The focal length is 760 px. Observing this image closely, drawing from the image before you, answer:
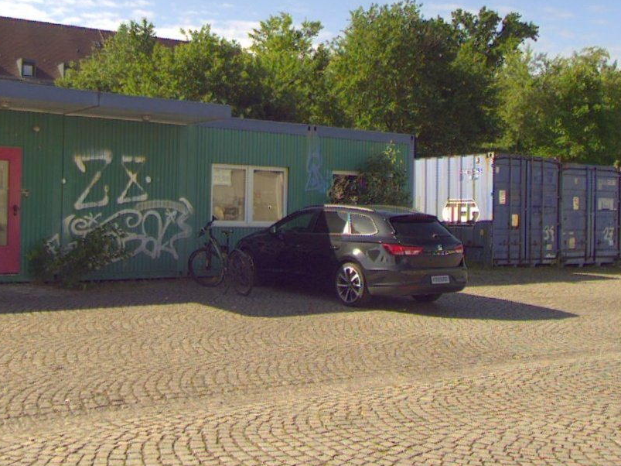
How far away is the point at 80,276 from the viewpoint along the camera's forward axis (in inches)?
481

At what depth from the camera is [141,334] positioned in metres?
8.33

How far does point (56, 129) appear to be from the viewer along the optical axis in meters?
12.4

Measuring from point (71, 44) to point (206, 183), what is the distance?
2604 inches

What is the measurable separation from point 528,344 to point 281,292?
4496 mm

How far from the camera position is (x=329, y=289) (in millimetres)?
12879

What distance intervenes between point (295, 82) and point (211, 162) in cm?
2487

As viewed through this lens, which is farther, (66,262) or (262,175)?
(262,175)

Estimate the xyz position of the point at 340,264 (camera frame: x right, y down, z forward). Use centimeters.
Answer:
(41, 43, 1139)

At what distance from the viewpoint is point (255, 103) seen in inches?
1383

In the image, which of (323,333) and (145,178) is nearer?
(323,333)

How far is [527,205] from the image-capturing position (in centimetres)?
1994

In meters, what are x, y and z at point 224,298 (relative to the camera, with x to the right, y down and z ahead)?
(-1.30, 0.93, 11.32)

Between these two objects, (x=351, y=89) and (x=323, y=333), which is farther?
(x=351, y=89)

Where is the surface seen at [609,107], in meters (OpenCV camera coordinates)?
(21.52, -8.83, 58.95)

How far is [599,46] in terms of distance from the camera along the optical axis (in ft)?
194

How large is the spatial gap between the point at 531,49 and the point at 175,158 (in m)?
47.7

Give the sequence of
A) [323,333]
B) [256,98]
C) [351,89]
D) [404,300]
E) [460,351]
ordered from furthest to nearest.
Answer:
1. [351,89]
2. [256,98]
3. [404,300]
4. [323,333]
5. [460,351]

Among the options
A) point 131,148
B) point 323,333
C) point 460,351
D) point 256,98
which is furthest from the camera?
point 256,98

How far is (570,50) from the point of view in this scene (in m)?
61.3

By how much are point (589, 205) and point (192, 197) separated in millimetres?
11864

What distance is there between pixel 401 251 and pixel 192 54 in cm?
2652

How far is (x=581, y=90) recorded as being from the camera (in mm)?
56616
